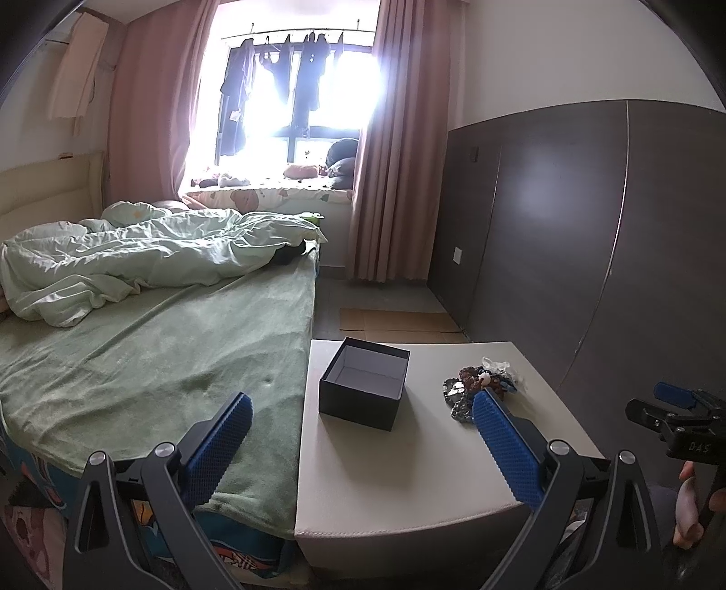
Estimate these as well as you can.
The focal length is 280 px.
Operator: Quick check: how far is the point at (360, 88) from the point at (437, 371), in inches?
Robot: Somewhere around 105 inches.
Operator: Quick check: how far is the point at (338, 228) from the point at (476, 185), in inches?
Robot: Somewhere around 38 inches.
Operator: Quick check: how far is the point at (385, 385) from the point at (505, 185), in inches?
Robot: Somewhere around 45 inches.
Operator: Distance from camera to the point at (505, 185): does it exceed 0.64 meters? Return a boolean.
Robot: True
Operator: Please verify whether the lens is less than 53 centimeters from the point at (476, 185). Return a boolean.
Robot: False
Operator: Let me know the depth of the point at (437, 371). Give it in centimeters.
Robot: 47 centimeters, roughly.
